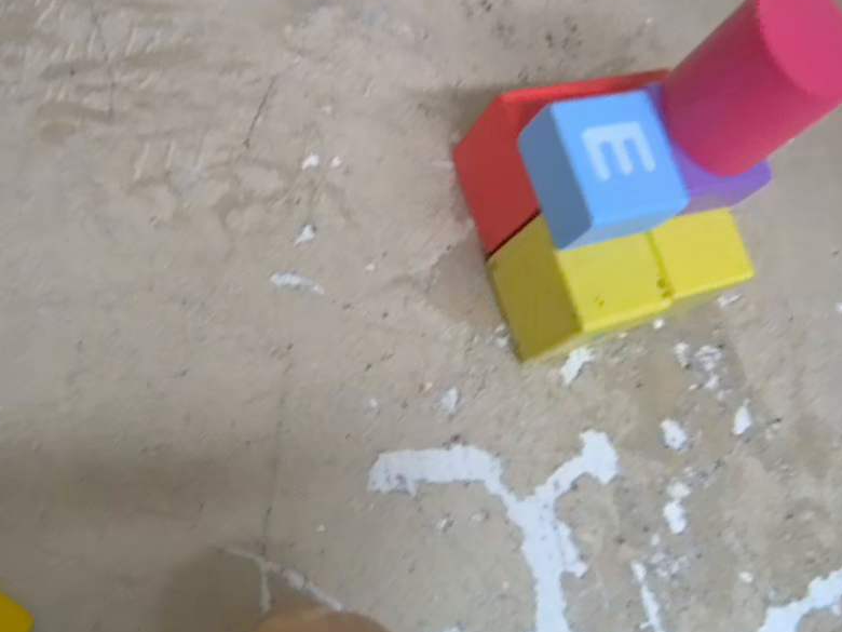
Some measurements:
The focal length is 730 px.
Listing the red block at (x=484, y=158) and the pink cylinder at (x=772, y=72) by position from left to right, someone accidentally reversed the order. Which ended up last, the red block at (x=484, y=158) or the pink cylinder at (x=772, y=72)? The red block
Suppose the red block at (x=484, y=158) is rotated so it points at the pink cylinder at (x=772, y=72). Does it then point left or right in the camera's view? Right
